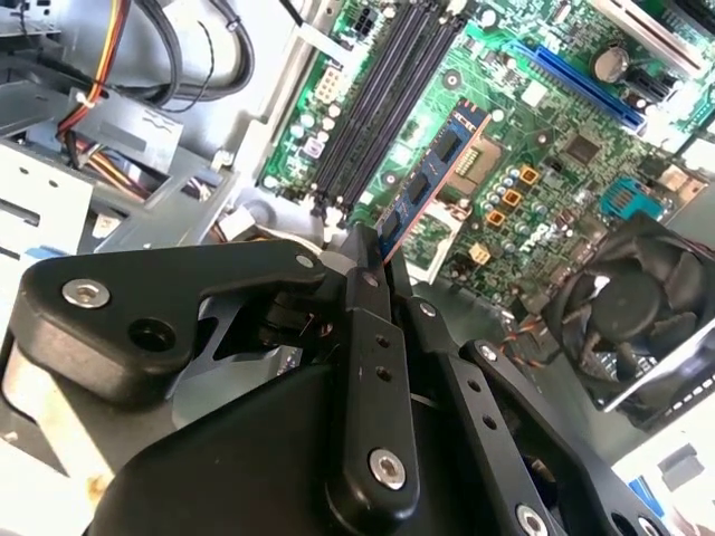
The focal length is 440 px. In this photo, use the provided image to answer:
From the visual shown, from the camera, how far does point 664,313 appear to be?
0.229m

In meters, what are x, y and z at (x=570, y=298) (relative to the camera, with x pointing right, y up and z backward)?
(0.142, -0.021, -0.292)

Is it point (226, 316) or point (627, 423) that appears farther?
point (627, 423)

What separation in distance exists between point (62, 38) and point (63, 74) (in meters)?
0.052

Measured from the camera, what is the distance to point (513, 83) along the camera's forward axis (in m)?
0.280

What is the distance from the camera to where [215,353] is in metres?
0.098

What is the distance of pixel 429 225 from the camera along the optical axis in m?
0.331

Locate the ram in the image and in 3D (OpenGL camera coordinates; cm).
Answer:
(430,180), at (2.3, 2.7, -13.8)

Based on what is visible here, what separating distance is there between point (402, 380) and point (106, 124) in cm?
24.6

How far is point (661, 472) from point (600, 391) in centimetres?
13.8

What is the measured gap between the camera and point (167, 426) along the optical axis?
0.068 metres

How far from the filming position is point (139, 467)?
54 millimetres

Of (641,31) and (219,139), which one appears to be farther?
(219,139)

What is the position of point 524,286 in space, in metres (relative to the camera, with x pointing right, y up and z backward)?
(0.136, -0.016, -0.358)

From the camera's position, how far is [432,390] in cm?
9.4

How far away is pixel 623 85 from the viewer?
0.280m

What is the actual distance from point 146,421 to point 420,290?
0.916 ft

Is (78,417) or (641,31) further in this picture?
(641,31)
